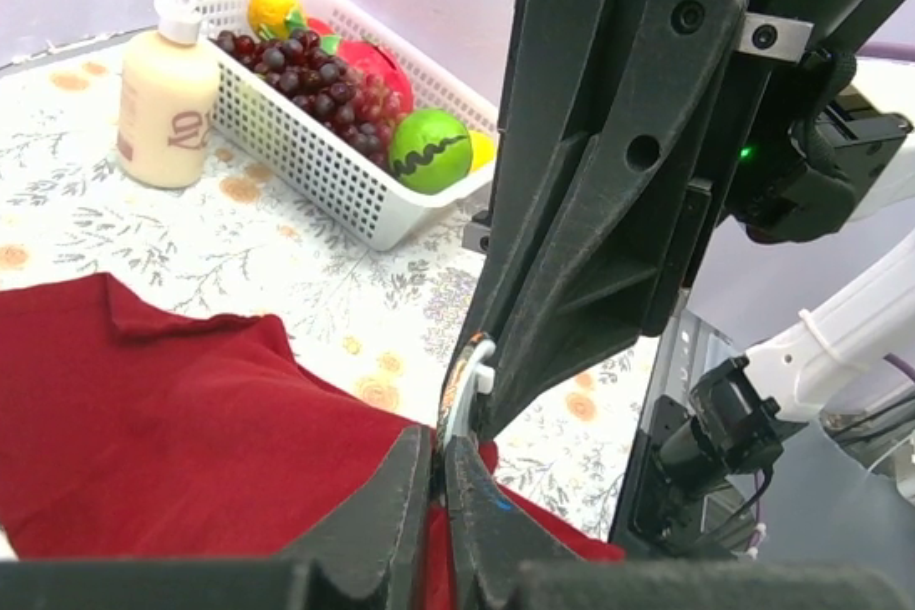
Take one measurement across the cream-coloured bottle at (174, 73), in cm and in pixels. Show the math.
Actual size ≈ 7.6 cm
Edge pixels: (122, 70), (219, 77)
Apparent size = √((219 - 122)² + (77 - 70)²) = 97 px
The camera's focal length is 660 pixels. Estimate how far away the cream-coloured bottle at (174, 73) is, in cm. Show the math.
Distance from the camera = focal length · actual size / apparent size = 660 · 7.6 / 97 = 51.7 cm
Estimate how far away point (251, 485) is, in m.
0.46
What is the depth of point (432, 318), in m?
0.65
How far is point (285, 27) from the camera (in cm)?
70.2
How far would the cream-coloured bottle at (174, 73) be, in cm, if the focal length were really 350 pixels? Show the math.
Distance from the camera = focal length · actual size / apparent size = 350 · 7.6 / 97 = 27.4 cm
